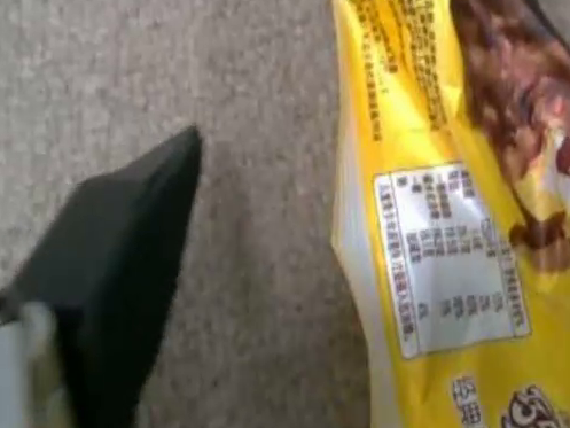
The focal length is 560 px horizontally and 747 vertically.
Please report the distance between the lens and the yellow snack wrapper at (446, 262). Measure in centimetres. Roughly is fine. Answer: About 12 cm.
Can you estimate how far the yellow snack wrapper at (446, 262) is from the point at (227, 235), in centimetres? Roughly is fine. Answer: About 5 cm, straight-line.
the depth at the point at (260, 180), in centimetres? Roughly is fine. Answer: 14 cm from the camera.
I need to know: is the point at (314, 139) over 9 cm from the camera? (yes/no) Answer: yes
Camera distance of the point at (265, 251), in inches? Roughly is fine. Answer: The depth is 5 in.
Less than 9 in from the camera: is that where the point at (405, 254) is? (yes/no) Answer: yes
